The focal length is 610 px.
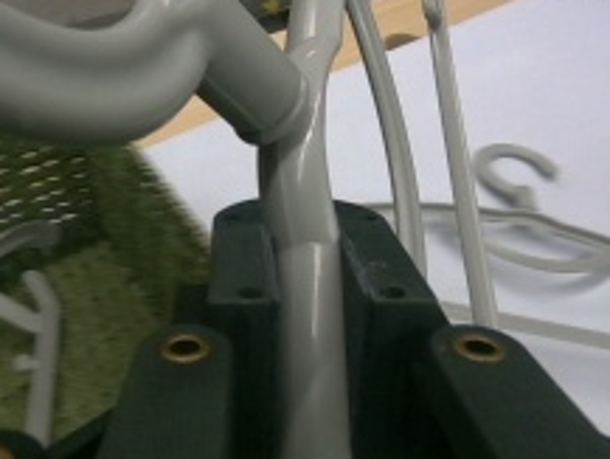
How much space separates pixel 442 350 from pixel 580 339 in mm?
368

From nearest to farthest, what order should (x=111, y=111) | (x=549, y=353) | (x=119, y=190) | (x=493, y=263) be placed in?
1. (x=111, y=111)
2. (x=119, y=190)
3. (x=549, y=353)
4. (x=493, y=263)

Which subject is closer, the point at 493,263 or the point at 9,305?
the point at 9,305

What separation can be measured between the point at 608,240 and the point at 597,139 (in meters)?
0.119

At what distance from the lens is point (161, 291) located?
33.2 cm

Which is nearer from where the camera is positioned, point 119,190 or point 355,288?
point 355,288

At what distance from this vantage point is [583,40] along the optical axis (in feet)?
2.058

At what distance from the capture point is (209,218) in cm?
41.9

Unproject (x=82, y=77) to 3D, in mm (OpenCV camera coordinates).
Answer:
(-23, -16, 60)

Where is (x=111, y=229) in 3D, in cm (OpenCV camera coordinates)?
(-12.0, 0.0, 36.7)

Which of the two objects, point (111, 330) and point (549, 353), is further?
point (549, 353)

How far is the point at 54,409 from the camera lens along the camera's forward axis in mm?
310

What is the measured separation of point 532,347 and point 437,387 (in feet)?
1.146

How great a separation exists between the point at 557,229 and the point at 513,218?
1.34 inches

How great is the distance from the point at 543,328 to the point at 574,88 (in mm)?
273

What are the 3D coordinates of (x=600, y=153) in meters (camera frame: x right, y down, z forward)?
(0.239, -0.063, 0.521)

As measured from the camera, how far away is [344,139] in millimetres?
488

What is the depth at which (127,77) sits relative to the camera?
0.211 feet

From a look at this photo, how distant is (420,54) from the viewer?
57.6 cm

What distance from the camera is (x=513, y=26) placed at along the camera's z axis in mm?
629

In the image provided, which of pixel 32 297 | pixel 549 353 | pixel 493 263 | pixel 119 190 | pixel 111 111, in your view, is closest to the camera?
pixel 111 111

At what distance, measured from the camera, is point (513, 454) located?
5.8 centimetres

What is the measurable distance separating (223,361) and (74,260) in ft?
1.083
